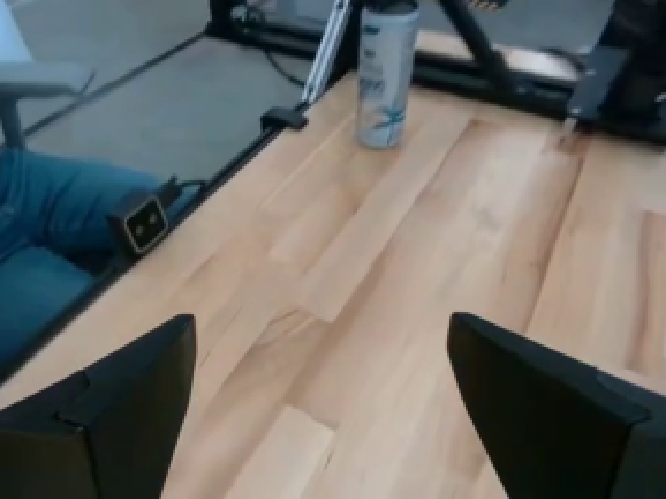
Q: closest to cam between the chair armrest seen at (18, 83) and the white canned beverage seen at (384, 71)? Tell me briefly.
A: Should be the white canned beverage.
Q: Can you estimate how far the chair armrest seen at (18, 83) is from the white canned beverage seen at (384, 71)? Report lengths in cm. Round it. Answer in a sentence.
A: It comes to 60 centimetres.
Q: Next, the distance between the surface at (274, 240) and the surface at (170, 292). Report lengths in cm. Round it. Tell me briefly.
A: Roughly 11 centimetres in a straight line.
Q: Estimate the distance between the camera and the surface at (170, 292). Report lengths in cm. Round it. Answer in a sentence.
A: The depth is 40 centimetres.
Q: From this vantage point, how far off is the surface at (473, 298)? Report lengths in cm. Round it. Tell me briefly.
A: Approximately 40 centimetres.
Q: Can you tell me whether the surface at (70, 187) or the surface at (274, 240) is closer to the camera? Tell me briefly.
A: Closer: the surface at (274, 240)
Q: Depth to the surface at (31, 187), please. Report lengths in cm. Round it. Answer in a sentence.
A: It's roughly 63 centimetres from the lens.
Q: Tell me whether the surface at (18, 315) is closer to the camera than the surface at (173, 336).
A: No.
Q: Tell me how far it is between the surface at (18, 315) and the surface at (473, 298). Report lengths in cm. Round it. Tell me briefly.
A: About 52 centimetres, straight-line.
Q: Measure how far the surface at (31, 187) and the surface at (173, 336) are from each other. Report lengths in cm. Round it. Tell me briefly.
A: Best guess: 69 centimetres.
